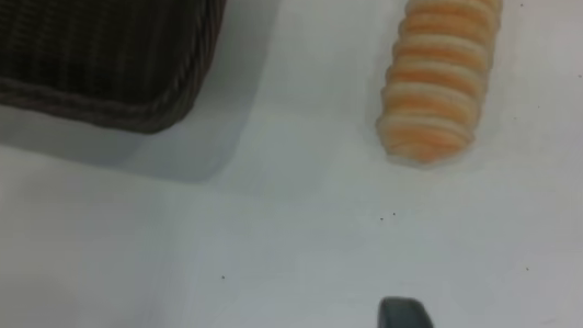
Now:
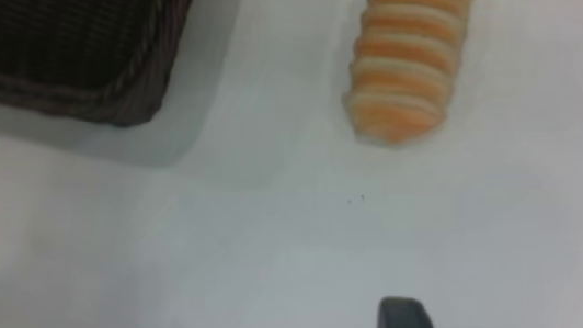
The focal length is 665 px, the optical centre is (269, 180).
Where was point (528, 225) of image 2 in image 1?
[550, 246]
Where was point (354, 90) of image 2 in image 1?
[385, 114]
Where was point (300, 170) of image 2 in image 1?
[331, 187]
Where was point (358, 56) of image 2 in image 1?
[390, 82]
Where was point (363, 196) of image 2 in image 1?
[391, 214]
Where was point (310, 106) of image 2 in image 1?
[342, 128]
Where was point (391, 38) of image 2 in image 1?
[421, 65]
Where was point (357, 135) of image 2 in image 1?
[386, 156]
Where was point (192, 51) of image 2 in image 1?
[232, 74]
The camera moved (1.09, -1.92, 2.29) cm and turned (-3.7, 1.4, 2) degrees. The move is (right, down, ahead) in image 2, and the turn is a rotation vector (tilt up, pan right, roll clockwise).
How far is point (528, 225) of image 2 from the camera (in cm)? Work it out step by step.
Match in image 1: (550, 246)
Lens distortion: small
Corrected for the turn = (550, 246) rotated by (3.7, -1.4, -2) degrees = (531, 193)
Parallax in y = 193 − 225 = -32 px
Pixels from centre = 193 − 180 = 13 px
Depth = (focal length × move down − pixels from centre × move ahead) ÷ parallax = (665 × (-1.92) − 13 × 2.29) ÷ (-32) = (-1276.8 − 29.77) ÷ (-32) = -1306.57 ÷ (-32) = 40.8 cm
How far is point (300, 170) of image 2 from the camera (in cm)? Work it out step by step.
Match in image 1: (331, 187)
Lens distortion: small
Corrected for the turn = (331, 187) rotated by (3.7, -1.4, -2) degrees = (314, 142)
Parallax in y = 142 − 170 = -28 px
Pixels from centre = 142 − 180 = -38 px
Depth = (focal length × move down − pixels from centre × move ahead) ÷ parallax = (665 × (-1.92) − (-38) × 2.29) ÷ (-28) = (-1276.8 − (-87.02)) ÷ (-28) = -1189.78 ÷ (-28) = 42.5 cm
